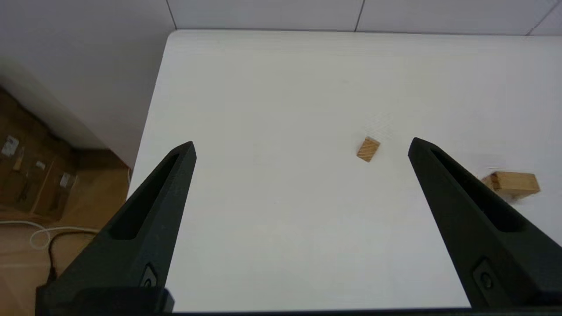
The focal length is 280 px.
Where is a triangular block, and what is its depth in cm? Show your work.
Location: (367, 149)
Edges: (362, 159), (374, 139)
Apparent size = sqrt((374 - 362)**2 + (159 - 139)**2) = 23 px
True size ~ 3.8 cm
Distance = focal length * true size / apparent size = 280 * 3.8 / 23 = 46.3 cm
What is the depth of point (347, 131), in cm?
51.1
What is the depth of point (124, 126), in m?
0.960
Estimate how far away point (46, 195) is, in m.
1.083
